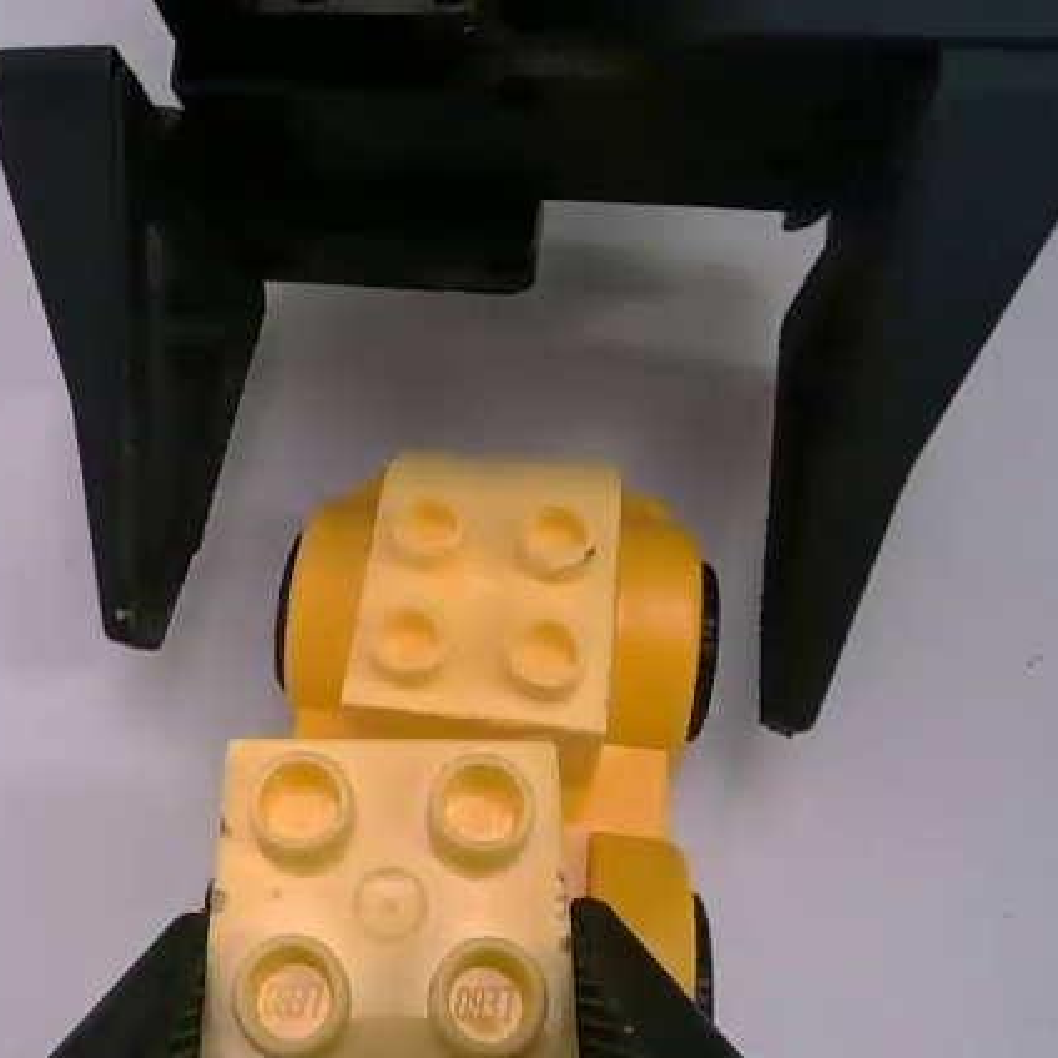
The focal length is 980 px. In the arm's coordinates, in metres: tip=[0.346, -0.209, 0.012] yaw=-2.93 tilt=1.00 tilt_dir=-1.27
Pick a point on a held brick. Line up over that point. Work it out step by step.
Held brick: at (393, 996)
Going straight down, the gripper lands at: (390, 961)
Gap right in the picture ≈ 0.002 m
Gap up in the picture ≈ -0.006 m
Picture right, in the arm's axes = (cos(yaw), sin(yaw)) = (cos(-2.93), sin(-2.93)) = (-0.978, -0.210)
Picture up, in the arm's axes = (-sin(yaw), cos(yaw)) = (0.210, -0.978)
Move = gap right × picture right + gap up × picture up = 0.002 × (-0.978, -0.210) + (-0.006) × (0.210, -0.978) = (-0.003, 0.005) m
Target = tip + move = (0.346, -0.209) + (-0.003, 0.005) = (0.343, -0.204) m
Distance to move = √((-0.003)² + 0.005²) = 0.006 m
Lined up before moving (within 0.02 m)? 0.006 < 0.02, so yes
